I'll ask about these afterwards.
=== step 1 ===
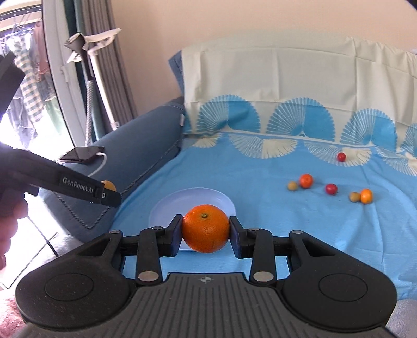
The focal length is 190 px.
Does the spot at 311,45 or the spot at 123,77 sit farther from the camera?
The spot at 123,77

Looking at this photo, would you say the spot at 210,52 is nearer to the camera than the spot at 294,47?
Nope

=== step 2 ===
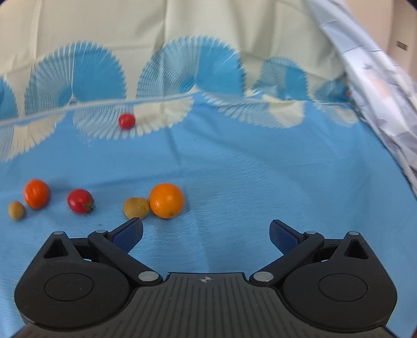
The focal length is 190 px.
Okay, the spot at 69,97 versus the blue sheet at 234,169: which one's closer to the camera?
The blue sheet at 234,169

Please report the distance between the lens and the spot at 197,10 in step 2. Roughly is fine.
~332 millimeters

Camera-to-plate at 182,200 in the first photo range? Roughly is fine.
~494 millimeters

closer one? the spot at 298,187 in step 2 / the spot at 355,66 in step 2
The spot at 298,187 in step 2

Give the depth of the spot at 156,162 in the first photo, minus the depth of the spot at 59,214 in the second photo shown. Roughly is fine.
477 millimeters

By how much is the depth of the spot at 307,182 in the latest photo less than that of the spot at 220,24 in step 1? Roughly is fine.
432 millimeters

